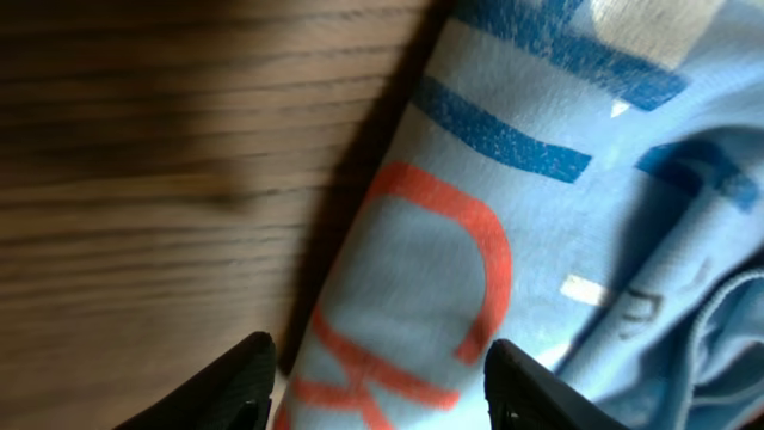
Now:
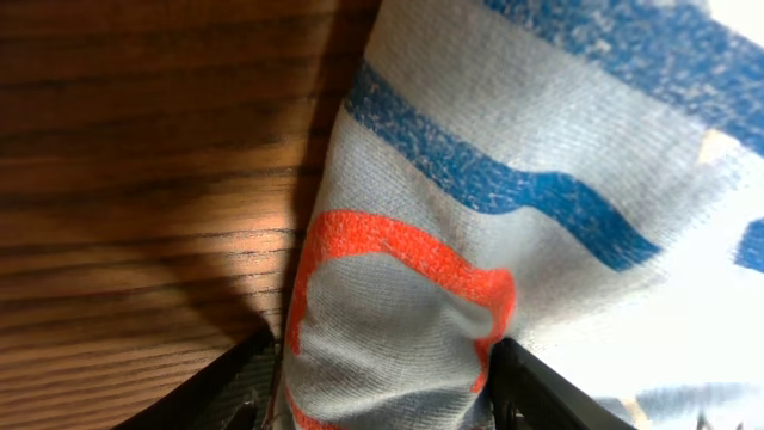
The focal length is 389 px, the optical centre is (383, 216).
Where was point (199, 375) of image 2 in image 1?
on the gripper
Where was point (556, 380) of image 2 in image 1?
on the gripper
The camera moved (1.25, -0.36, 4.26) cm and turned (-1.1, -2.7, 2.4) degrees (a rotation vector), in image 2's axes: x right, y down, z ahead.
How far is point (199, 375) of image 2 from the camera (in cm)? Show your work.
Match in image 1: it moves with the camera, so can't triangulate
Depth ≈ 6.9 cm
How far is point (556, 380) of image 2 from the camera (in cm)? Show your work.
Match in image 1: it moves with the camera, so can't triangulate
Depth ≈ 7.0 cm
